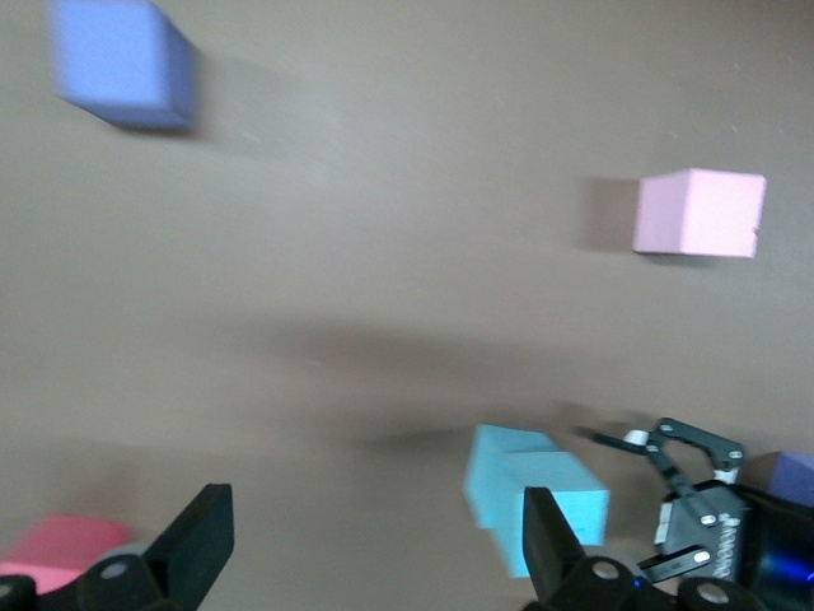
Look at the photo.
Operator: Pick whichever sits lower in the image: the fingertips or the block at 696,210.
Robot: The fingertips.
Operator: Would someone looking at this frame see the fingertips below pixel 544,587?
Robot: No.
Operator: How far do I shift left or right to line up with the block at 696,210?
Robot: 8.4 in to the right.
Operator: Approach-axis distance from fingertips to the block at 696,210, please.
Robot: About 7.8 in.
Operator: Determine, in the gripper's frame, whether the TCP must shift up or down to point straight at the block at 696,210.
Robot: Up.
